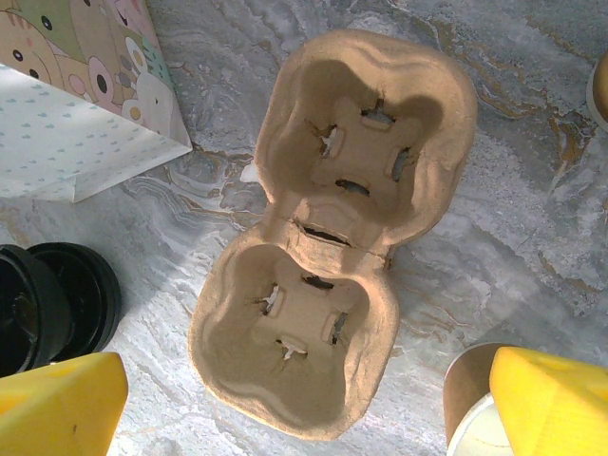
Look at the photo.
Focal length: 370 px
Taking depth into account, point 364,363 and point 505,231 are 12 centimetres apart.
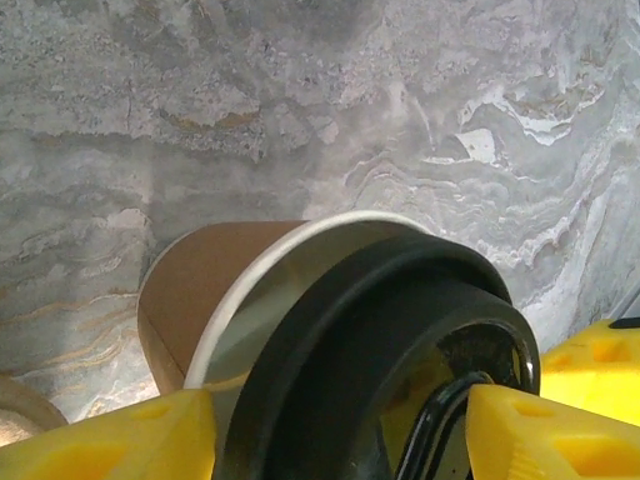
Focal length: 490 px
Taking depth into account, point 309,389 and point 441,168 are 20 centimetres apart.
